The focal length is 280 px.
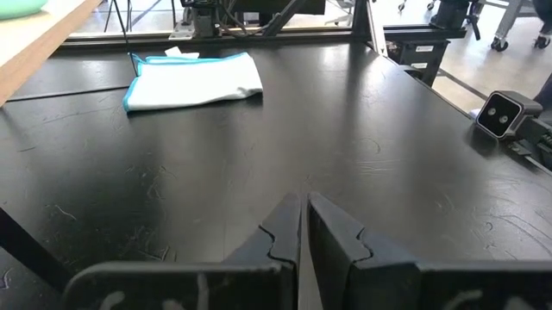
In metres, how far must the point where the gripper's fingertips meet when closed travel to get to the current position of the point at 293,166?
0.18

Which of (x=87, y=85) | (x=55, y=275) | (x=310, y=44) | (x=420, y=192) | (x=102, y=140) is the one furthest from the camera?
(x=310, y=44)

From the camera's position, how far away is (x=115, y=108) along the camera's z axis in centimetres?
39.4

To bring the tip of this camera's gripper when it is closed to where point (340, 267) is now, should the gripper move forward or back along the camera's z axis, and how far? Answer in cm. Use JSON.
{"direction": "back", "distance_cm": 4.3}

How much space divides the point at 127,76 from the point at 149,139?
219 mm

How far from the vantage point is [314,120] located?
1.210 feet

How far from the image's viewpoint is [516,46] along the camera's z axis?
291.5 cm

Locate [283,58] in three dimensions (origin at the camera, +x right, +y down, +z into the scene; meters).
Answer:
(0.010, -0.196, 0.551)

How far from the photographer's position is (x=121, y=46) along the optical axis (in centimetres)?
59.8

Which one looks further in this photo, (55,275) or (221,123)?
(221,123)

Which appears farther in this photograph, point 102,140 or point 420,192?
point 102,140

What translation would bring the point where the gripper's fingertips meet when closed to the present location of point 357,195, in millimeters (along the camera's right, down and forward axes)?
(64, 16, 151)

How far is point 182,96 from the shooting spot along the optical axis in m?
0.41

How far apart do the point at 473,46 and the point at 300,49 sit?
3.18 m

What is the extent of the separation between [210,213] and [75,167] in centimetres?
16.6

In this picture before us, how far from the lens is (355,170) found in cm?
28.9

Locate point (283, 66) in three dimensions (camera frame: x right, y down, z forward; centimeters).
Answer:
(1.0, -17.0, 51.7)

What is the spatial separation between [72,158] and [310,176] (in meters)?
0.26

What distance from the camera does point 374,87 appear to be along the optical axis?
449 millimetres

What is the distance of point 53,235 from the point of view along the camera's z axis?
225 millimetres

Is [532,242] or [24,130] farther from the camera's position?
[24,130]

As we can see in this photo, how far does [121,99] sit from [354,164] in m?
0.35

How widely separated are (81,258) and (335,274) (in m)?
0.22

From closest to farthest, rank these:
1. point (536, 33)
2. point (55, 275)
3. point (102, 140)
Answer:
point (55, 275), point (102, 140), point (536, 33)

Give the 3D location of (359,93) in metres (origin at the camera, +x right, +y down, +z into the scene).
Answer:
(0.125, -0.100, 0.429)

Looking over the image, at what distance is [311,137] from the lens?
336 mm

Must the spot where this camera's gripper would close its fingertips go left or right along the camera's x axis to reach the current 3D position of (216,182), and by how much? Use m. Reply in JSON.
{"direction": "left", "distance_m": 0.071}
